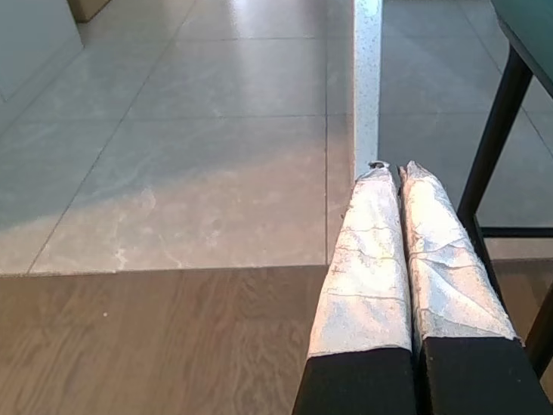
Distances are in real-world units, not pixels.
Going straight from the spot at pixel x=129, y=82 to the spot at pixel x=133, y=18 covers 0.6 m.
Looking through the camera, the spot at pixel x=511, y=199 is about 1.1 m away.
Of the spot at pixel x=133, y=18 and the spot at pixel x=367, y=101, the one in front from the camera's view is the spot at pixel x=367, y=101.
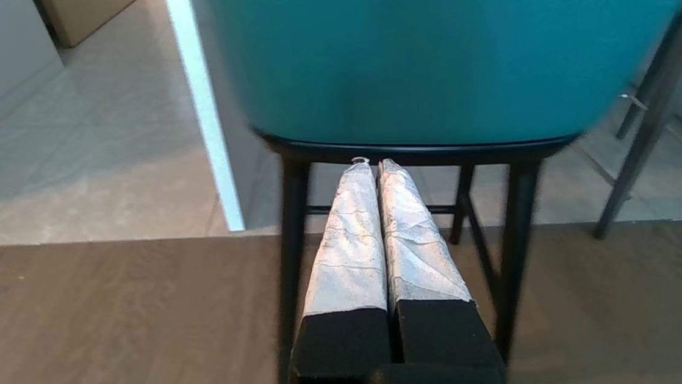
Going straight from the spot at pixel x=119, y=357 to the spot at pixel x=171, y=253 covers 0.3 m.
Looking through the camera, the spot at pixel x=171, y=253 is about 1.0 m away.
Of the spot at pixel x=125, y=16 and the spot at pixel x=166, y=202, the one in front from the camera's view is the spot at pixel x=166, y=202.
